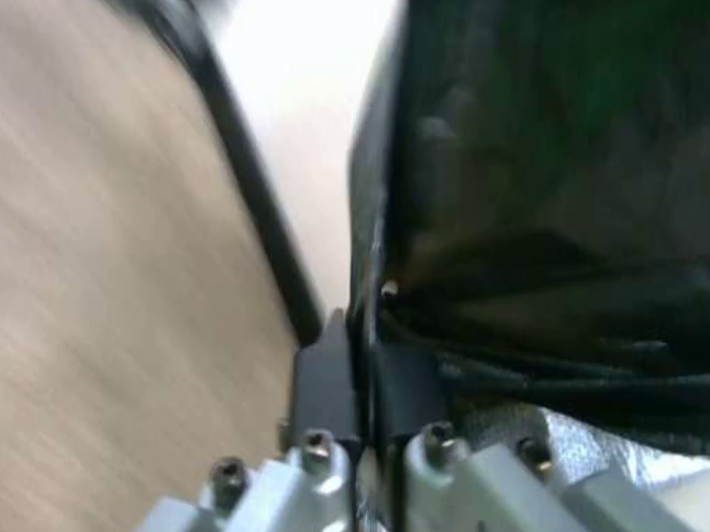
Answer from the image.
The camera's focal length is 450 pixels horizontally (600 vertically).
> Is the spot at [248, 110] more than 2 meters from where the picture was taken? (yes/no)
No
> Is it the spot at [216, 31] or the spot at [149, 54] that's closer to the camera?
spot at [149, 54]
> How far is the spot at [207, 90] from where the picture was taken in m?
0.818
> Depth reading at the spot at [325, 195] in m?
0.683
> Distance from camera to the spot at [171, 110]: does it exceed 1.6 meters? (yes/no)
No
